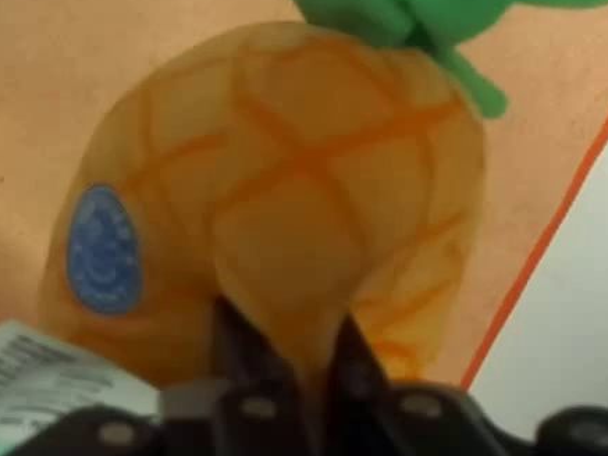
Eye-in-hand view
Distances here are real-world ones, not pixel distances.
<question>Can you estimate how far the spot at pixel (173,27) is from the spot at pixel (128,235)?</question>
<answer>18.1 centimeters</answer>
<question>In this picture, how far from the camera is the spot at pixel (173,27)?</question>
<answer>33.4 centimeters</answer>
<question>How far is it from the spot at pixel (472,299) over to the spot at pixel (0,20)?</question>
<answer>20.6 centimeters</answer>
<question>Can you tell how far the spot at pixel (472,299) is from the camera?</question>
<answer>40.7 centimeters</answer>
<question>Find the real distance, not the image one, between the spot at pixel (420,330) and the spot at pixel (358,339).</question>
<answer>2.1 centimeters</answer>
